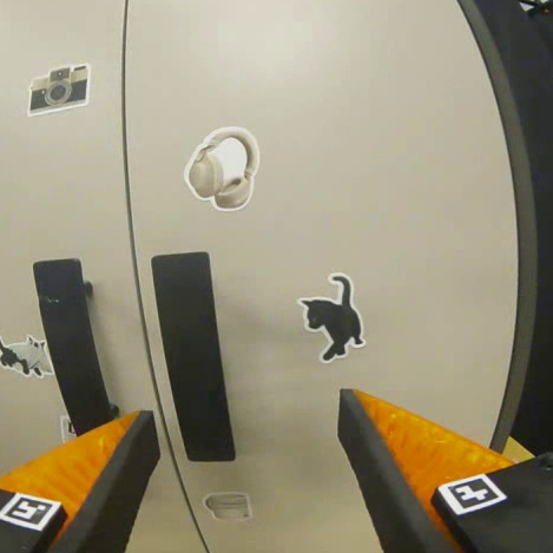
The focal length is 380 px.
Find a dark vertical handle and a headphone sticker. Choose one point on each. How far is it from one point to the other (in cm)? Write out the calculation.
Dark vertical handle: at (182, 270), depth: about 19.9 cm
Headphone sticker: at (223, 160), depth: about 22.9 cm
Offset across the image: about 7.8 cm
Depth offset = 22.9 - 19.9 = 3.0 cm
Distance = sqrt(offset across the image^2 + depth offset^2) = sqrt(7.8^2 + 3.0^2) = 8.4 cm
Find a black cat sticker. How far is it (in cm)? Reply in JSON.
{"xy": [334, 317], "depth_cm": 23.4}
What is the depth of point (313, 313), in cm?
23.5
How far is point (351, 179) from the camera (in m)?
0.225
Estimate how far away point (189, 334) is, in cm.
20.4
